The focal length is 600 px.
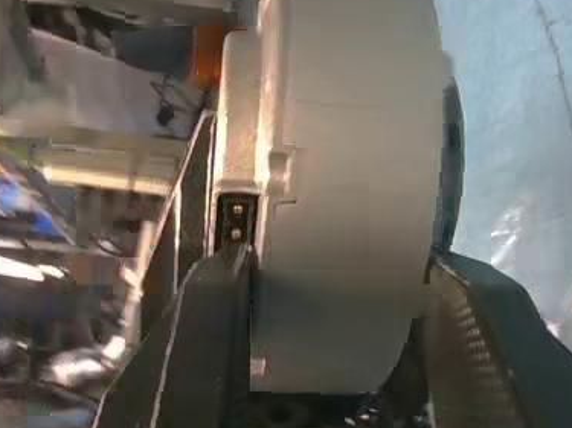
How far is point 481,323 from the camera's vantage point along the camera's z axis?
0.074m

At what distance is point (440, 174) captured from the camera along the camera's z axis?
8.9cm

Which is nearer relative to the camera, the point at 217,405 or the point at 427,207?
the point at 217,405

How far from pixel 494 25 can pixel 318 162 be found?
18.7 cm

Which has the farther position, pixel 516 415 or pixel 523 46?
pixel 523 46

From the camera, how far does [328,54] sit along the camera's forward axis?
0.299 ft

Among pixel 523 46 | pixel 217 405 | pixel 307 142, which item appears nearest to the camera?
pixel 217 405

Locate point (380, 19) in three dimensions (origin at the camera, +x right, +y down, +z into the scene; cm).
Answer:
(1.5, -3.1, 9.6)

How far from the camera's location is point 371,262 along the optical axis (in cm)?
8.8

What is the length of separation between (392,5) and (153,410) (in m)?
0.072

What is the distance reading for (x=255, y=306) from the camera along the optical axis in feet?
0.295

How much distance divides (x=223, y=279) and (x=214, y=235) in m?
0.017

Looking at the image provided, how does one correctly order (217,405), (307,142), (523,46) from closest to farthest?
1. (217,405)
2. (307,142)
3. (523,46)

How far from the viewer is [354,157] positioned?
0.286ft

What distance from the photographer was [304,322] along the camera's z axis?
0.302 ft

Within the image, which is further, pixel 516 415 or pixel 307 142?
pixel 307 142

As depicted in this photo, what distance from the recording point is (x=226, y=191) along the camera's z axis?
3.66 inches

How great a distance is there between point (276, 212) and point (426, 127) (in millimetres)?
26

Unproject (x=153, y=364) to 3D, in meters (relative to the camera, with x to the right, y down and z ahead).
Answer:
(-0.015, 0.018, 0.070)

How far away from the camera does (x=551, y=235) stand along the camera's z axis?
7.53 inches

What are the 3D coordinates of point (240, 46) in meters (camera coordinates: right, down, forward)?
(-0.008, -0.029, 0.102)

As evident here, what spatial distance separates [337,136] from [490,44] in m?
0.183
